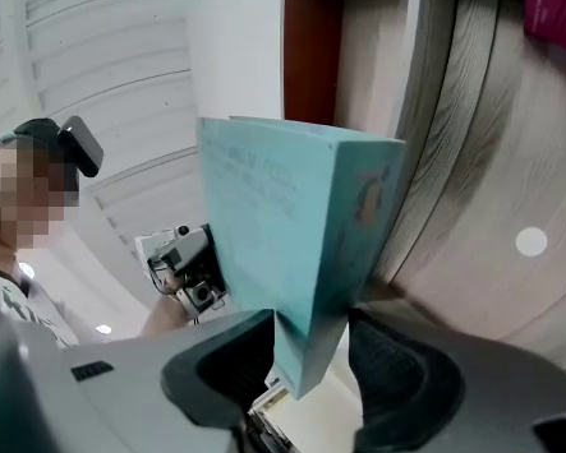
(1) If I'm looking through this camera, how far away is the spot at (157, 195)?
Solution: 174.9 centimeters
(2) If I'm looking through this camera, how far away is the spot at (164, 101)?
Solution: 133.1 centimeters
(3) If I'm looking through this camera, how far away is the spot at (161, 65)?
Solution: 114.8 centimeters
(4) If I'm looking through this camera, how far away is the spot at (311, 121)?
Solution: 35.3 centimeters
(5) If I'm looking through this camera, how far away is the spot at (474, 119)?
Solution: 16.0 centimeters
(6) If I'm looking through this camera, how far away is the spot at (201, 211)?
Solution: 213.2 centimeters
